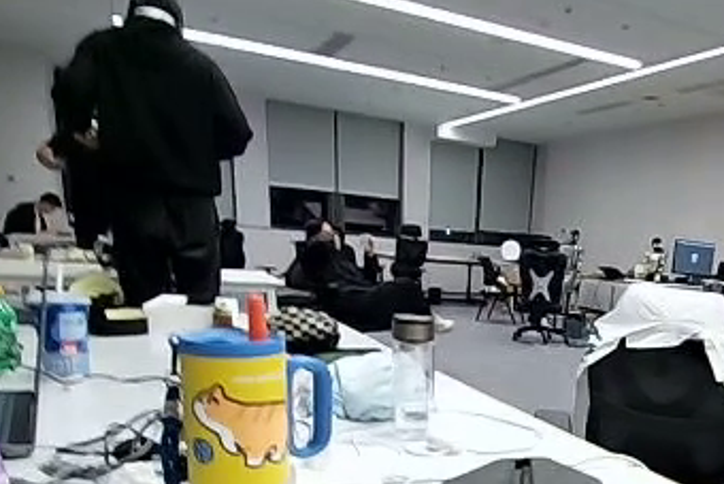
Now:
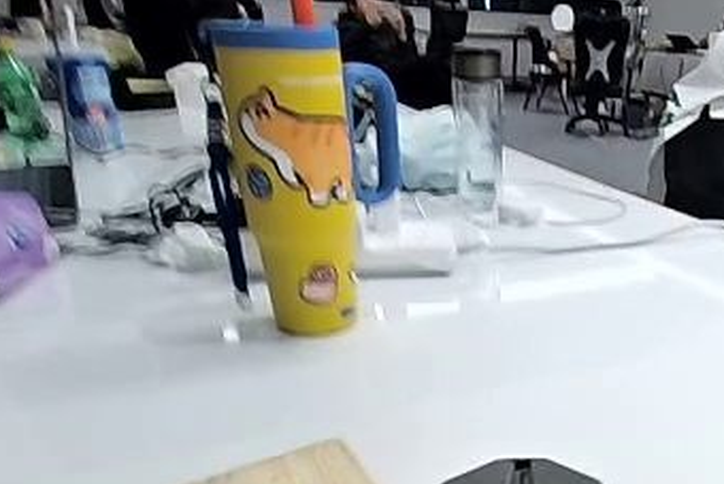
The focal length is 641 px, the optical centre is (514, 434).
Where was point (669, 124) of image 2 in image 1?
[592, 353]
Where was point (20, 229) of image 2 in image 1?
out of view
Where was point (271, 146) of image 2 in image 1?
[217, 424]
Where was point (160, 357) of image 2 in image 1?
out of view
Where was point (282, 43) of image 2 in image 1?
[236, 353]
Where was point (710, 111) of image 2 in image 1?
[626, 343]
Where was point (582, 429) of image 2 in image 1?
out of view
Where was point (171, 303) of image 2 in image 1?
out of view
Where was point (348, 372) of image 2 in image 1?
out of view
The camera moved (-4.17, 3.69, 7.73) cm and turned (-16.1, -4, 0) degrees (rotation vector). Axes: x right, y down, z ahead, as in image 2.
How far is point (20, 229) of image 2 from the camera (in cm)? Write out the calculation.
In image 1: out of view, so can't triangulate
Depth by eye: about 57.4 cm
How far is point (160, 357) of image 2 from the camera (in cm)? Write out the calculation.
In image 1: out of view, so can't triangulate
Depth by eye: about 47.0 cm
